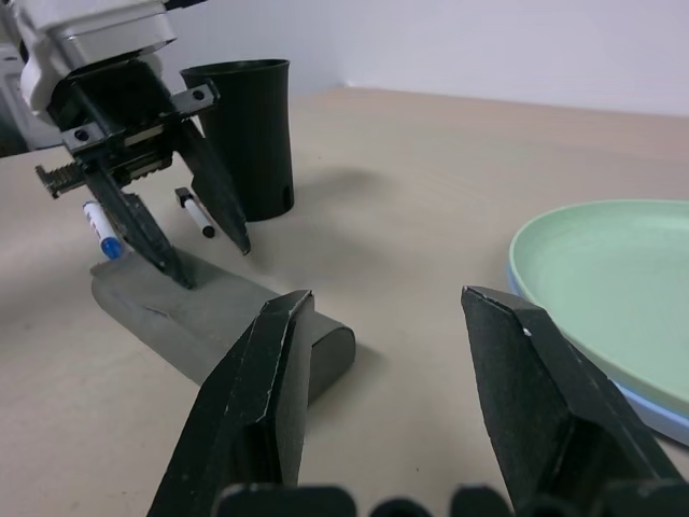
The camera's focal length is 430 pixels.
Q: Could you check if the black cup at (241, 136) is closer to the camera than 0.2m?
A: Nope.
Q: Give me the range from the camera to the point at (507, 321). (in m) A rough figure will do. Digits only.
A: 0.08
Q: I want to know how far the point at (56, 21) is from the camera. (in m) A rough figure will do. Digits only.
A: 0.16
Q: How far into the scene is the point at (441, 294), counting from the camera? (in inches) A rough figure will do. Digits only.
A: 9
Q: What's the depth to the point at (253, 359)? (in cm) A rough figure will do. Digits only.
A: 7
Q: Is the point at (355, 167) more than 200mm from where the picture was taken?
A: Yep.
